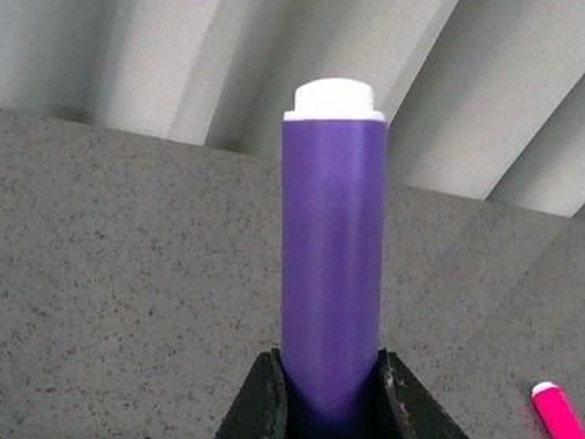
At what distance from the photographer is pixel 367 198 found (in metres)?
0.086

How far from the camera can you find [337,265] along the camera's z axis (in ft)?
0.281

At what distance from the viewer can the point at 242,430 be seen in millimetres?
77

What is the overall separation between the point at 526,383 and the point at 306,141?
33.4 cm

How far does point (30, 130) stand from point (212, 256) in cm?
13.5

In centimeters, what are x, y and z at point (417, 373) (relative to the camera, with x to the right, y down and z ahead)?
(6.8, 8.4, 34.0)

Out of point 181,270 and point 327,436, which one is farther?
point 181,270

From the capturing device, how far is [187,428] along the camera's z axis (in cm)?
25.5

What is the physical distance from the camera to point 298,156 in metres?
0.087

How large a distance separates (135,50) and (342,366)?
335mm

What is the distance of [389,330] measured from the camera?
0.358 metres

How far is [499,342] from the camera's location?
1.286 feet

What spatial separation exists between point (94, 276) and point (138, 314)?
30 millimetres

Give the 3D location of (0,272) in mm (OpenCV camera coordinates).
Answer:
(-133, 24, 279)

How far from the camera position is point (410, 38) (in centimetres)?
40.2

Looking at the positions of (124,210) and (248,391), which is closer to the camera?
(248,391)

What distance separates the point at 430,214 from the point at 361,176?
1.332ft

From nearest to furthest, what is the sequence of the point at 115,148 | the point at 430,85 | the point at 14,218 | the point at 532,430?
the point at 14,218
the point at 532,430
the point at 115,148
the point at 430,85

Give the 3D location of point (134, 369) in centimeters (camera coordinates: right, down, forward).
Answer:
(-6.9, 6.5, 26.7)

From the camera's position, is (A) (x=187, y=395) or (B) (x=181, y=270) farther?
(B) (x=181, y=270)

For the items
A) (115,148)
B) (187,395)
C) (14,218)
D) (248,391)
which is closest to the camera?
(248,391)

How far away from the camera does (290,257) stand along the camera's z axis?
89mm

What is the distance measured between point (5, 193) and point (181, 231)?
94 millimetres
